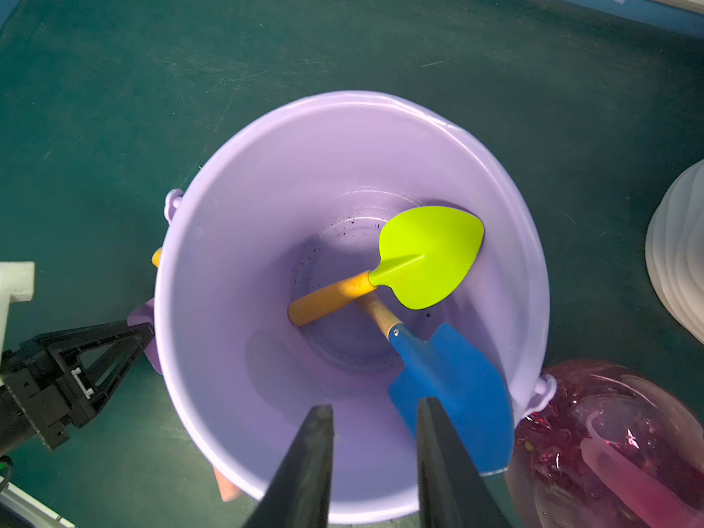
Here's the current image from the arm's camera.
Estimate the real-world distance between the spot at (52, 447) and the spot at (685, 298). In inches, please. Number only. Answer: 20.8
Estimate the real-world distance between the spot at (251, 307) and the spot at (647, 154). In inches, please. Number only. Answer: 17.1
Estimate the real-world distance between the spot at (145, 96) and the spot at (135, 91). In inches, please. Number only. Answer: 0.6
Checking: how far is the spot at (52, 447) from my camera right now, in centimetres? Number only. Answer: 25.7
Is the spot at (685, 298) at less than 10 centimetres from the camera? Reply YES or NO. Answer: NO
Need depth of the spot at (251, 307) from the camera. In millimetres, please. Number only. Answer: 265
